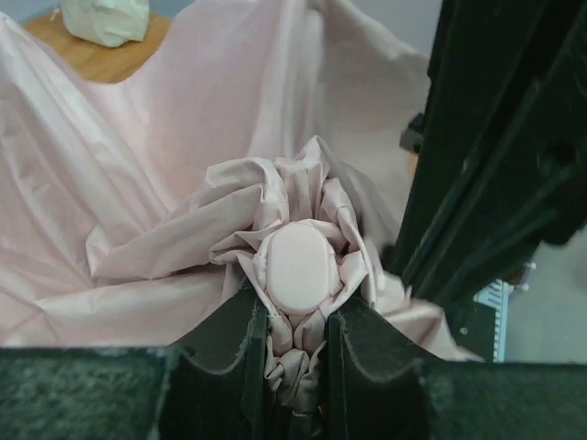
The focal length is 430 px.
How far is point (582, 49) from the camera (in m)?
0.10
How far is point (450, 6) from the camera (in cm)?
12.3
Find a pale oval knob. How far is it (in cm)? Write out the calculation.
Pixel: (299, 281)
Edge pixels: (302, 224), (302, 314)
Span in the image = 314 - 224 = 90 px
True span ≈ 2.1 cm
Distance from the camera = focal length * true span / span in the image = 430 * 2.1 / 90 = 10.0 cm
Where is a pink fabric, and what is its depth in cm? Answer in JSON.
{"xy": [73, 214], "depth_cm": 18.0}
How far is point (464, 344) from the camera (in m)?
0.49
